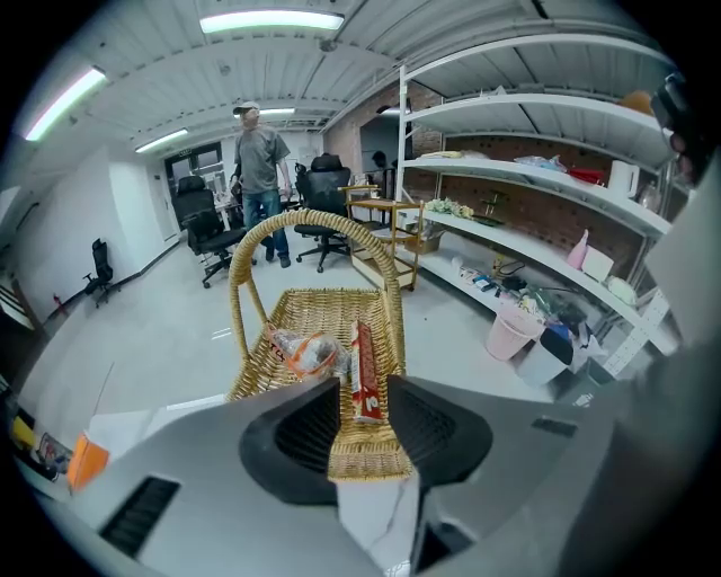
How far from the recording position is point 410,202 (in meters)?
1.62

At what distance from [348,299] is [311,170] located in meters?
2.06

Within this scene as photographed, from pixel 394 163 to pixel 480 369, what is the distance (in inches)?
83.64

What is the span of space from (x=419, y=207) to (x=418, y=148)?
1475mm

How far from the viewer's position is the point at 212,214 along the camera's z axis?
58.04 inches

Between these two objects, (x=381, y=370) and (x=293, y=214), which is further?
(x=381, y=370)

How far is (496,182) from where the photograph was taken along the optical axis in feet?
3.69

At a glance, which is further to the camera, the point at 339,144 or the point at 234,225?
the point at 339,144

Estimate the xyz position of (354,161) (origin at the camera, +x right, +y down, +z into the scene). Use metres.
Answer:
(-0.188, -2.741, 3.044)

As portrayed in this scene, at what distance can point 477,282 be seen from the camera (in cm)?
111.5

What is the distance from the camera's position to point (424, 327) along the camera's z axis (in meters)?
1.08

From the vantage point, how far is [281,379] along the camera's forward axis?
0.16m

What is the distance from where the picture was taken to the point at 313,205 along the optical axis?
5.795 feet

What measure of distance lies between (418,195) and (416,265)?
1.34m

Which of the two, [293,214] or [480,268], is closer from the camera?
[293,214]

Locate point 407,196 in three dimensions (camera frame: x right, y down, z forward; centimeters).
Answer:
(44.3, -96.2, 154.8)

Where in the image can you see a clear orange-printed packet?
(302, 353)

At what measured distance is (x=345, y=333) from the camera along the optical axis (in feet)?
0.72

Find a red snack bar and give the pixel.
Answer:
(366, 366)
